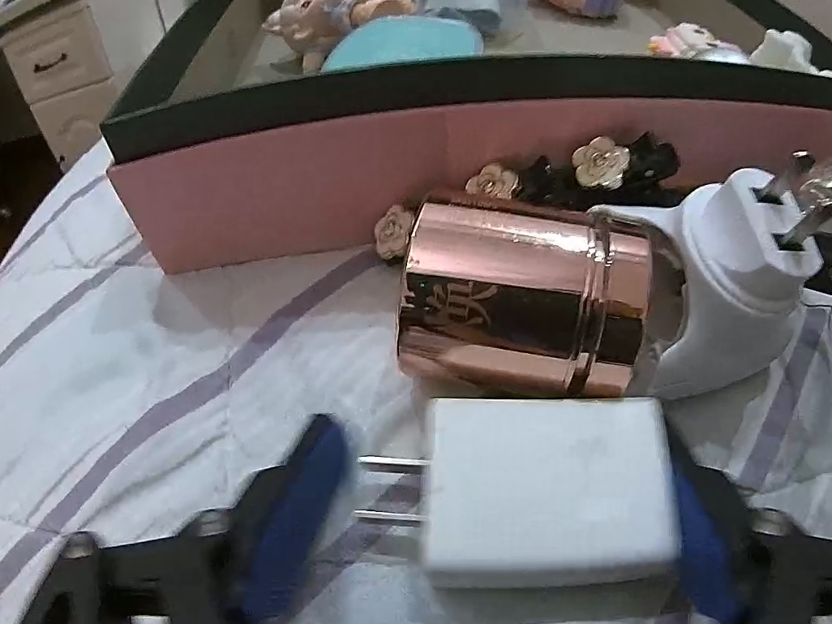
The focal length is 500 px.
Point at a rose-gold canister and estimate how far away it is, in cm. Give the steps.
Location: (518, 297)
Endpoints: (402, 281), (648, 315)
Apparent size = sqrt((648 - 402)^2 + (315 - 281)^2) = 248 px
Physical size: about 5.1 cm
Depth = focal length * physical size / apparent size = 500 * 5.1 / 248 = 10.3 cm
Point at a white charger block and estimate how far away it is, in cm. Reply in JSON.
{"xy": [536, 492], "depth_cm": 9.1}
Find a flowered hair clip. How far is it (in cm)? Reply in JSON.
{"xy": [603, 173], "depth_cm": 13.2}
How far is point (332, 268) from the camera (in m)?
0.148
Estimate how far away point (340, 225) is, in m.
0.146
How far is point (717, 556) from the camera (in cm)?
6.9
